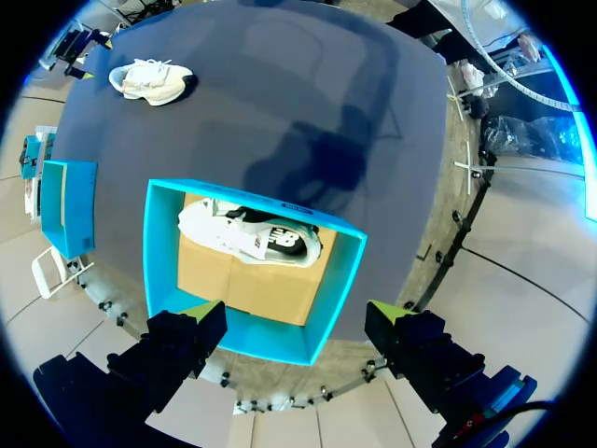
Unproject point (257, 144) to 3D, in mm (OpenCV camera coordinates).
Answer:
(-83, -179, 387)

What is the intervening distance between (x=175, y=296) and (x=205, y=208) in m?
0.260

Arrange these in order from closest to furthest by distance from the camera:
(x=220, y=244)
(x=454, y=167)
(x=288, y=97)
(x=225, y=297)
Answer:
(x=220, y=244)
(x=288, y=97)
(x=225, y=297)
(x=454, y=167)

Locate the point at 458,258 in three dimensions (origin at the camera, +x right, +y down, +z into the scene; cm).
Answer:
(130.2, 23.8, 118.6)

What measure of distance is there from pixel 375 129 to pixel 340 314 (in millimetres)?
468

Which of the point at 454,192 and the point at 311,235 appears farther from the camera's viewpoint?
the point at 454,192

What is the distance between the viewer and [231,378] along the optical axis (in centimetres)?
153.3

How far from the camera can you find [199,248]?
16.68 inches

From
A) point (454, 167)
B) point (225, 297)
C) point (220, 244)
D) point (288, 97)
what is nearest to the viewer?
point (220, 244)

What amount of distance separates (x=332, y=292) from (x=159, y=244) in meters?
0.359

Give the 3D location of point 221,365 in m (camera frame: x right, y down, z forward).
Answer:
(-0.735, 1.334, 1.485)

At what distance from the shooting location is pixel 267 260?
354 mm

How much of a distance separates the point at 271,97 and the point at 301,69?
106mm

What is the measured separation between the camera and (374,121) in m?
0.383

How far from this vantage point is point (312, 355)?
0.346m

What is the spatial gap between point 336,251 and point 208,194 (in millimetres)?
272

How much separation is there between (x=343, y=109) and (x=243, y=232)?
1.111 feet

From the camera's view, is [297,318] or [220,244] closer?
[220,244]

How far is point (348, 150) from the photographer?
396mm

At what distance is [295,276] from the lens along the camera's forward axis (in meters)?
0.447

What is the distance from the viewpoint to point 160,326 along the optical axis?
0.215 feet

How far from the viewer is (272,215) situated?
356mm

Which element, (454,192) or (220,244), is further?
(454,192)
